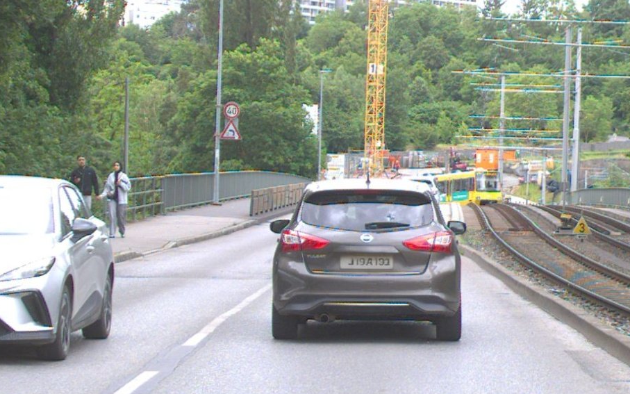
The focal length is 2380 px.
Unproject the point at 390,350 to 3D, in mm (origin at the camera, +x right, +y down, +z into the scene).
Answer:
(656, 1318, 20563)

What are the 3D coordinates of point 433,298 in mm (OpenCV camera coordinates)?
(1042, 889, 20950)

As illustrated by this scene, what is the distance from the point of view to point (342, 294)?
20989mm

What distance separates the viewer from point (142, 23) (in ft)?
239

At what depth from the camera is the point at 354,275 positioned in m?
21.0

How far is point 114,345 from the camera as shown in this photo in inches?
814

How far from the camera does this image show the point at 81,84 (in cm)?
7225

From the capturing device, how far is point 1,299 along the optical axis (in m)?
19.6

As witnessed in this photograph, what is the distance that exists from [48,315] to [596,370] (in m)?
4.54

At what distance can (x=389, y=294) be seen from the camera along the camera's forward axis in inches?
826

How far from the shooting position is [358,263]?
21179 millimetres

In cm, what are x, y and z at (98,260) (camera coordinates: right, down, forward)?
(-183, 53, 2021)

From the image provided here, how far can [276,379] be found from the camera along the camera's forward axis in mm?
17715
